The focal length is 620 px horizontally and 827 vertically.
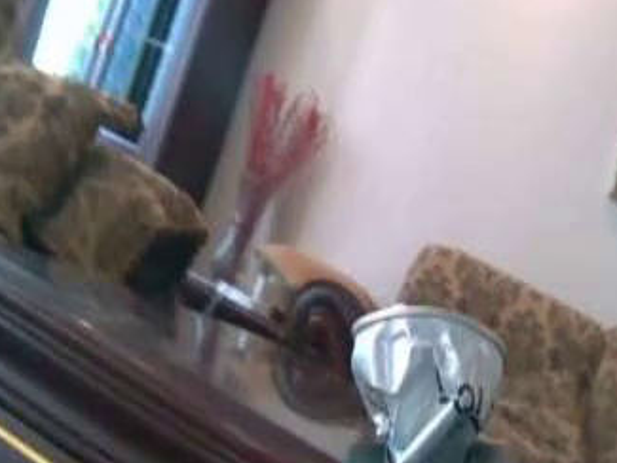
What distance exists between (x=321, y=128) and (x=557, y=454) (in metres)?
1.593

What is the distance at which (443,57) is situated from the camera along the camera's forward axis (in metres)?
2.770

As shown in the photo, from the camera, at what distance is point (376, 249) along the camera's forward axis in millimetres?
2664

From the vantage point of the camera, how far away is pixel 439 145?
2.677 meters

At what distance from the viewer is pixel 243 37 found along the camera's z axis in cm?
305.7

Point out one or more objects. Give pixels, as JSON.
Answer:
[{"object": "clear plastic wad", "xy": [426, 367]}]

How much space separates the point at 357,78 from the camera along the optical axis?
2.912 meters

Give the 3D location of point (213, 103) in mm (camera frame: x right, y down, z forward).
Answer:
(-426, -444, 2987)

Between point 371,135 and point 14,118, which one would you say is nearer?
point 14,118

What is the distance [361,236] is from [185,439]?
2.245 metres

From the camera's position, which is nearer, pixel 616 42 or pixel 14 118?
pixel 14 118

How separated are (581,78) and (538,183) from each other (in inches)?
15.46

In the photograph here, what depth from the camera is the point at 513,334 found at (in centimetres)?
209.9

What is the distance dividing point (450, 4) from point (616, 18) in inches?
28.71

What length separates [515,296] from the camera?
2190 millimetres

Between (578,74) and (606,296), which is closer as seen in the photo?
(606,296)

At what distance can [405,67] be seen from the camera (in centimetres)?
283.1

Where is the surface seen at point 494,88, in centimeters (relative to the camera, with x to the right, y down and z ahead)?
(81.7, -47.1, 264.2)
